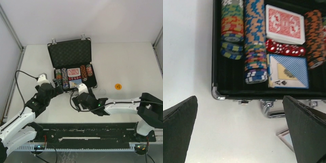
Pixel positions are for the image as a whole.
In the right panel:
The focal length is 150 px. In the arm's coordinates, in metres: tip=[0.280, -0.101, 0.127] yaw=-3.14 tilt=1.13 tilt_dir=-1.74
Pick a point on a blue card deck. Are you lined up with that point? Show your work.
Blue card deck: pixel (288, 72)
Spot straight below the gripper: (217, 105)
Error right in the image ≈ 0.130 m
Error up in the image ≈ 0.065 m
Image right, in the arm's axes = (cos(yaw), sin(yaw)) = (cos(-3.14), sin(-3.14)) = (-1.000, -0.002)
Image up, in the arm's axes = (-sin(yaw), cos(yaw)) = (0.002, -1.000)
Move = error right · image right + error up · image up = 0.130 · (-1.000, -0.002) + 0.065 · (0.002, -1.000) = (-0.130, -0.065) m
New position = tip + move = (0.280, -0.101) + (-0.130, -0.065) = (0.150, -0.166) m
Length of the move = √((-0.130)² + (-0.065)²) = 0.145 m
Lined up (within 0.02 m)? 0.145 ≥ 0.02, so no
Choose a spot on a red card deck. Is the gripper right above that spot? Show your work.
Red card deck: pixel (285, 24)
Spot straight below the gripper: (217, 105)
Error right in the image ≈ 0.127 m
Error up in the image ≈ 0.168 m
Image right, in the arm's axes = (cos(yaw), sin(yaw)) = (cos(-3.14), sin(-3.14)) = (-1.000, -0.002)
Image up, in the arm's axes = (-sin(yaw), cos(yaw)) = (0.002, -1.000)
Move = error right · image right + error up · image up = 0.127 · (-1.000, -0.002) + 0.168 · (0.002, -1.000) = (-0.127, -0.168) m
New position = tip + move = (0.280, -0.101) + (-0.127, -0.168) = (0.153, -0.269) m
Length of the move = √((-0.127)² + (-0.168)²) = 0.211 m
Lined up (within 0.02 m)? 0.211 ≥ 0.02, so no
